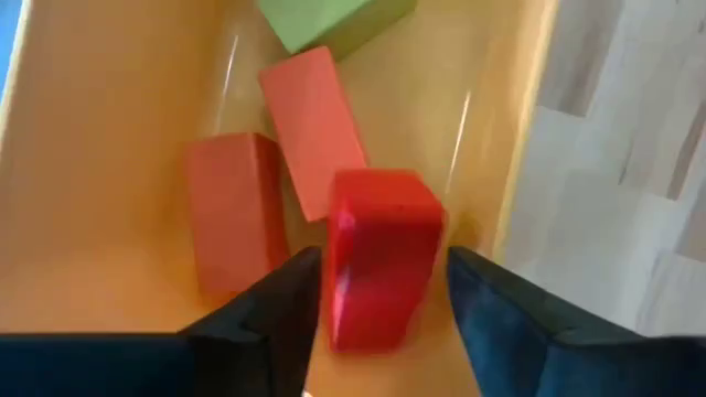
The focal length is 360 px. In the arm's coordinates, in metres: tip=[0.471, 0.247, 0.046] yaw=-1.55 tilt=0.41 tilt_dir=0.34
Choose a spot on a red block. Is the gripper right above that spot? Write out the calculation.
Red block: at (380, 259)
Going straight down, the gripper lands at: (388, 263)
Error right in the picture ≈ -0.002 m
Error up in the picture ≈ 0.003 m
Picture right, in the arm's axes = (cos(yaw), sin(yaw)) = (cos(-1.55), sin(-1.55)) = (0.021, -1.000)
Picture up, in the arm's axes = (-sin(yaw), cos(yaw)) = (1.000, 0.021)
Move = error right × picture right + error up × picture up = -0.002 × (0.021, -1.000) + 0.003 × (1.000, 0.021) = (0.003, 0.002) m
New position = tip + move = (0.471, 0.247) + (0.003, 0.002) = (0.474, 0.249) m
Length of the move = √(0.003² + 0.002²) = 0.004 m
Lined up (within 0.02 m)? 0.004 < 0.02, so yes
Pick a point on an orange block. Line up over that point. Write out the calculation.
Orange block: at (314, 131)
Going straight down, the gripper lands at: (388, 263)
Error right in the picture ≈ -0.027 m
Error up in the picture ≈ 0.045 m
Picture right, in the arm's axes = (cos(yaw), sin(yaw)) = (cos(-1.55), sin(-1.55)) = (0.021, -1.000)
Picture up, in the arm's axes = (-sin(yaw), cos(yaw)) = (1.000, 0.021)
Move = error right × picture right + error up × picture up = -0.027 × (0.021, -1.000) + 0.045 × (1.000, 0.021) = (0.044, 0.028) m
New position = tip + move = (0.471, 0.247) + (0.044, 0.028) = (0.515, 0.275) m
Length of the move = √(0.044² + 0.028²) = 0.052 m
Already lined up (within 0.02 m)? 0.052 ≥ 0.02, so no
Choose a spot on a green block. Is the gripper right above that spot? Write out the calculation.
Green block: at (330, 22)
Going straight down, the gripper lands at: (388, 263)
Error right in the picture ≈ -0.021 m
Error up in the picture ≈ 0.084 m
Picture right, in the arm's axes = (cos(yaw), sin(yaw)) = (cos(-1.55), sin(-1.55)) = (0.021, -1.000)
Picture up, in the arm's axes = (-sin(yaw), cos(yaw)) = (1.000, 0.021)
Move = error right × picture right + error up × picture up = -0.021 × (0.021, -1.000) + 0.084 × (1.000, 0.021) = (0.084, 0.023) m
New position = tip + move = (0.471, 0.247) + (0.084, 0.023) = (0.555, 0.270) m
Length of the move = √(0.084² + 0.023²) = 0.087 m
Lined up (within 0.02 m)? 0.087 ≥ 0.02, so no
